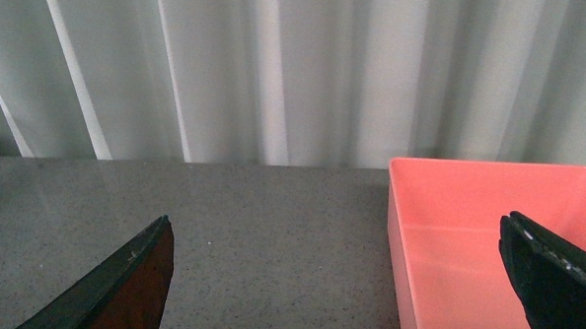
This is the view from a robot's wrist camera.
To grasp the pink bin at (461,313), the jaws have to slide right.
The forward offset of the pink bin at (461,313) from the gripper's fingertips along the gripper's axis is 0.183 metres.
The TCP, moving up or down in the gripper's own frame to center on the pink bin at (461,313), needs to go 0.293 metres down.
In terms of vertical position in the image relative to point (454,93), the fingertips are further down.
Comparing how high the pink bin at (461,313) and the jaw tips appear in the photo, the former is lower.
